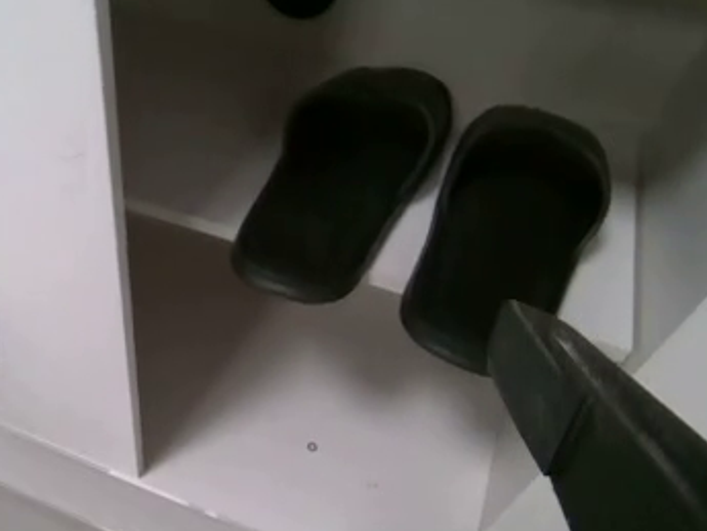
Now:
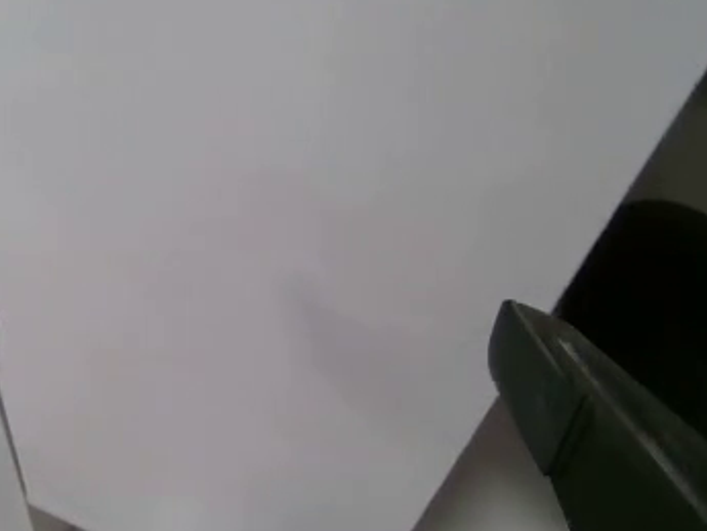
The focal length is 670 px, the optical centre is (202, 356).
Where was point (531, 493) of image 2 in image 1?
[340, 358]
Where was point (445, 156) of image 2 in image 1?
out of view
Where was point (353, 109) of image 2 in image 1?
out of view
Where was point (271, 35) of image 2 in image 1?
out of view
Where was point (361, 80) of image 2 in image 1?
out of view
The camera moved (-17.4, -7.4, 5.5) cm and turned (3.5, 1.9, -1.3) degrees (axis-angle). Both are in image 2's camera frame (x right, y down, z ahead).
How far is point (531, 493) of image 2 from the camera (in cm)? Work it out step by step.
In image 1: (340, 358)
Lens distortion: small
Corrected for the turn = (340, 358) rotated by (-3.5, -1.9, 1.3) degrees = (317, 402)
Parallax in x = 317 - 531 = -214 px
Pixels from centre = 317 - 202 = 115 px
Depth = (focal length × move right - pixels from centre × move ahead) / parallax = (670 × (-17.4) - 115 × 5.5) / (-214) = (-11658 - 632.5) / (-214) = -12290.5 / (-214) = 57.4 cm
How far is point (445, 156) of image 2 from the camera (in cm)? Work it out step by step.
In image 1: out of view, so can't triangulate
Estimated depth ≈ 21.9 cm
